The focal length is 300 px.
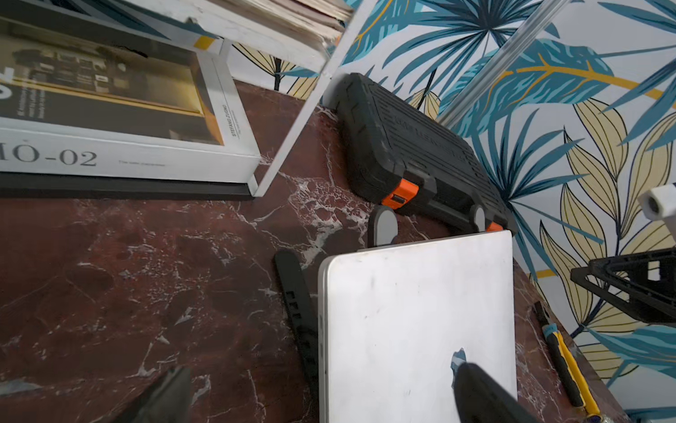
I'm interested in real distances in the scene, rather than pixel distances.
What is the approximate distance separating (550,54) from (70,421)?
97.1 cm

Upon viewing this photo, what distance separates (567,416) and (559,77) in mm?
643

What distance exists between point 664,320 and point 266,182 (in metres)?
0.448

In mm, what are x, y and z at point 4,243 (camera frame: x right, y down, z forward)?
(-230, 20, 193)

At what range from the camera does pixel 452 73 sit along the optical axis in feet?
2.532

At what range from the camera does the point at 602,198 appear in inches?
25.96

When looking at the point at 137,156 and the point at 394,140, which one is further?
the point at 394,140

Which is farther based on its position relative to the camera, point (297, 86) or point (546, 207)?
point (546, 207)

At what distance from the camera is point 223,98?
13.26 inches

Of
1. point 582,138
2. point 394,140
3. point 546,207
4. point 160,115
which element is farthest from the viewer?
point 546,207

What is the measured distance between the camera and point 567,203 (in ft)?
2.308

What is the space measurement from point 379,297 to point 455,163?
0.479 meters

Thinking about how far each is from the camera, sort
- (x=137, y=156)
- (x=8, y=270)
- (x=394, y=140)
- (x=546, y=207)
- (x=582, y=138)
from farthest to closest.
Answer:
(x=546, y=207)
(x=582, y=138)
(x=394, y=140)
(x=137, y=156)
(x=8, y=270)

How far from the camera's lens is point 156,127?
0.258 m

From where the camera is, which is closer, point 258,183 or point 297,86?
point 258,183

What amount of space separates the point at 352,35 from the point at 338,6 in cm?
2.1

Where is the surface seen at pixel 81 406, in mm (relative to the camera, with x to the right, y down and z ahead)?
(-156, 110, 174)

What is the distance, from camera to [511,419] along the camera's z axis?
0.237ft

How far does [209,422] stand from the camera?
0.208 m

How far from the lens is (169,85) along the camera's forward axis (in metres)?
0.300

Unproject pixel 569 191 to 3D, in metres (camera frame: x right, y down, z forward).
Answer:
(0.513, -0.042, 0.700)

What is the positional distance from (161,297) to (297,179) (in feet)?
0.764

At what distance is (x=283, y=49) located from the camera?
21.4 cm
